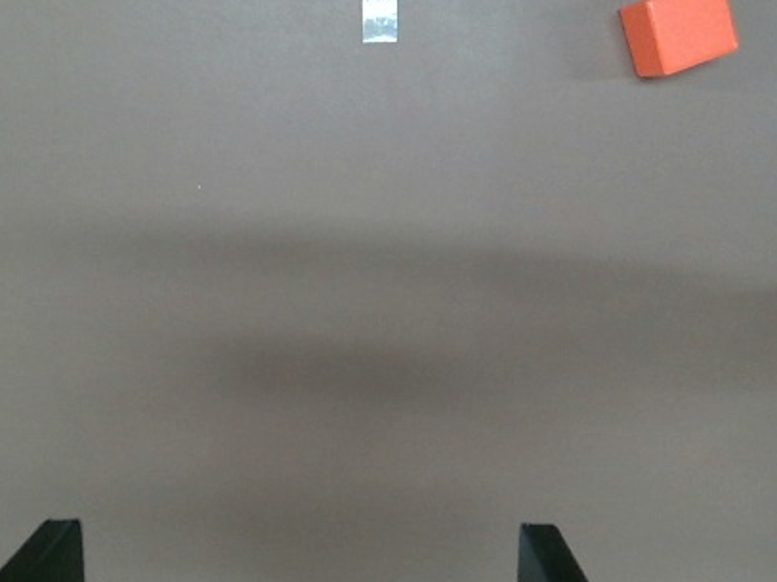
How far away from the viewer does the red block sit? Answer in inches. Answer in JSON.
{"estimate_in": 18.2}
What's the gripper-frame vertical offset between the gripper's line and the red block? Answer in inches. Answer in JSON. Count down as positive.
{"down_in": -7.1}
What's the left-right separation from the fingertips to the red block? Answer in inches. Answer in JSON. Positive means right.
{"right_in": 8.5}
